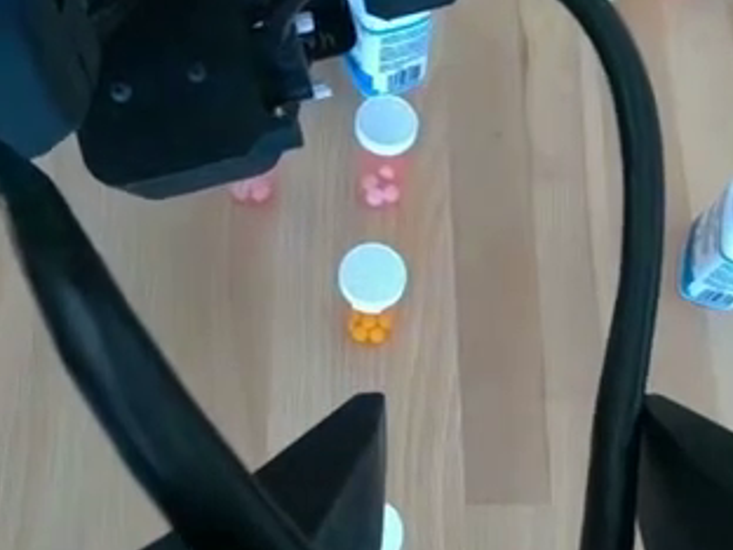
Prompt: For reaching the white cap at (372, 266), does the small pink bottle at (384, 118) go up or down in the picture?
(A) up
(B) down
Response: B

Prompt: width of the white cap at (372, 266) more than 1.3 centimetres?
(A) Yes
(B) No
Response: A

